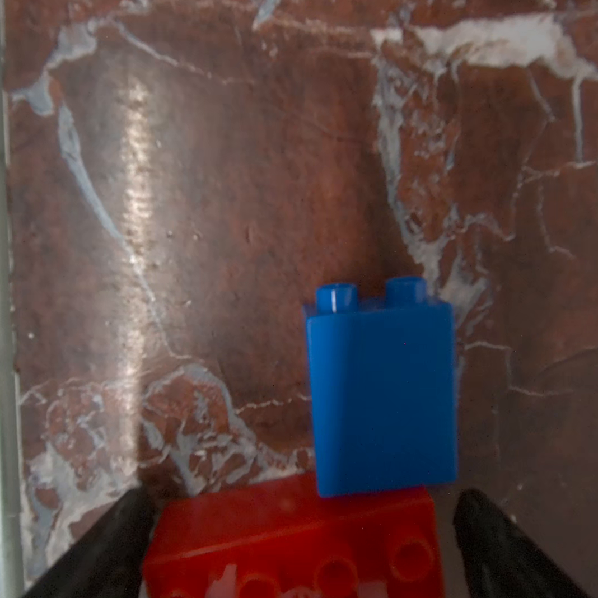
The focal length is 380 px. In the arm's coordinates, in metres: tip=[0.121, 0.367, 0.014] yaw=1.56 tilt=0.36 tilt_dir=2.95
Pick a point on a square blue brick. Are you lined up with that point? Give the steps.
Square blue brick: pixel (381, 344)
Going straight down, the gripper lands at: (294, 505)
Error right in the picture ≈ 0.018 m
Error up in the picture ≈ 0.041 m
Picture right, in the arm's axes = (cos(yaw), sin(yaw)) = (cos(1.56), sin(1.56)) = (0.011, 1.000)
Picture up, in the arm's axes = (-sin(yaw), cos(yaw)) = (-1.000, 0.011)
Move = error right × picture right + error up × picture up = 0.018 × (0.011, 1.000) + 0.041 × (-1.000, 0.011) = (-0.041, 0.018) m
Target = tip + move = (0.121, 0.367) + (-0.041, 0.018) = (0.080, 0.385) m
Distance to move = √((-0.041)² + 0.018²) = 0.045 m
Lined up (within 0.02 m)? 0.045 ≥ 0.02, so no
